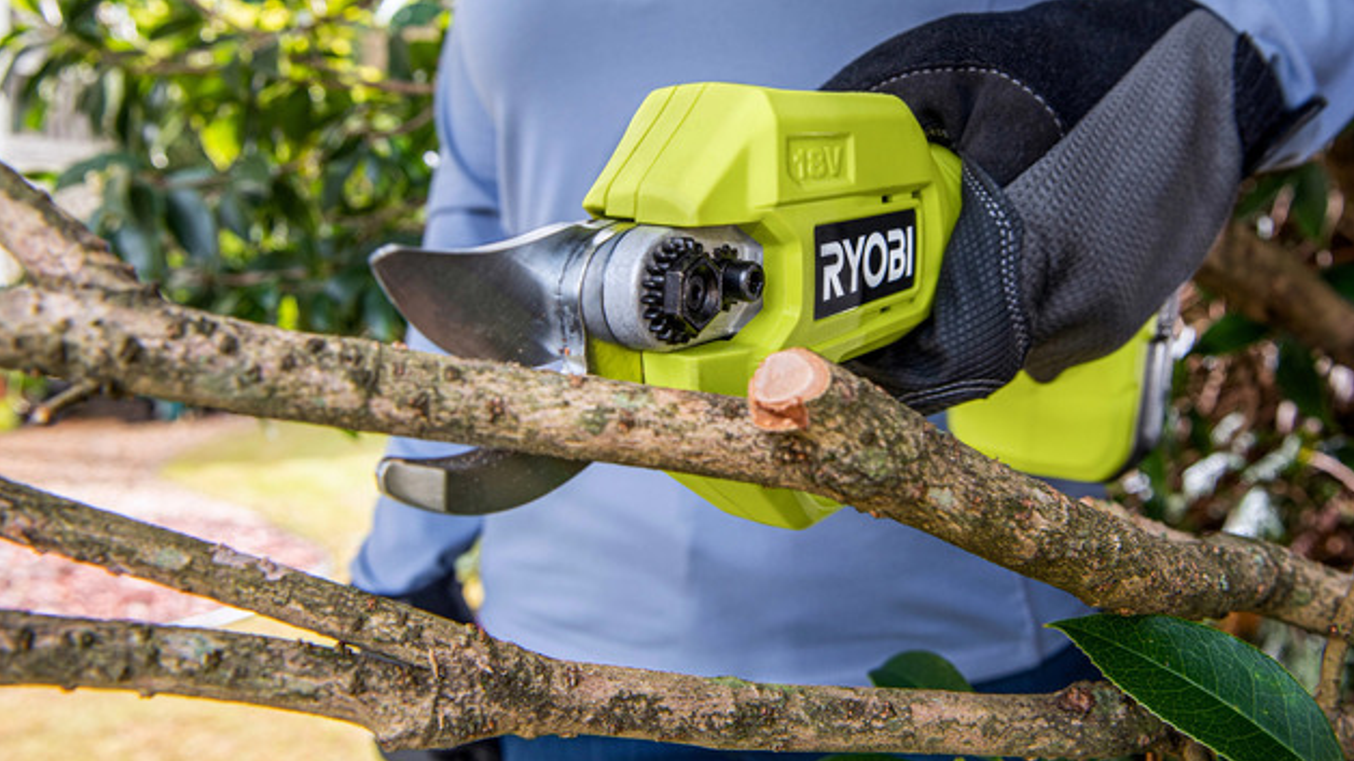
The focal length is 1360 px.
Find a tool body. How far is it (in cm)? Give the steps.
Location: (736, 285)
Edges: (393, 292), (1150, 330)
Apparent span = sqrt((1150 - 393)^2 + (330 - 292)^2) = 758 px
Real span ≈ 19.8 cm
Distance = focal length * real span / apparent span = 1360 * 19.8 / 758 = 35.5 cm
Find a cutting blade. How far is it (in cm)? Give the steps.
Location: (499, 294)
Edges: (382, 289), (581, 296)
Apparent span = sqrt((581 - 382)^2 + (296 - 289)^2) = 199 px
Real span ≈ 5.1 cm
Distance = focal length * real span / apparent span = 1360 * 5.1 / 199 = 34.9 cm
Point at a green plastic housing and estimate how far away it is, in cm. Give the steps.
Location: (783, 214)
Edges: (632, 123), (1124, 468)
Apparent span = sqrt((1124 - 632)^2 + (468 - 123)^2) = 601 px
Real span ≈ 16.3 cm
Distance = focal length * real span / apparent span = 1360 * 16.3 / 601 = 36.9 cm
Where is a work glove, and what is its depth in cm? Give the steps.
Location: (1068, 175)
Edges: (908, 404), (1193, 3)
Apparent span = sqrt((1193 - 908)^2 + (404 - 3)^2) = 492 px
Real span ≈ 16.0 cm
Distance = focal length * real span / apparent span = 1360 * 16.0 / 492 = 44.2 cm
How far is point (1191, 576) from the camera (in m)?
0.370
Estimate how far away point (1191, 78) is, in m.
0.457
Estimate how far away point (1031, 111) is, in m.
0.434
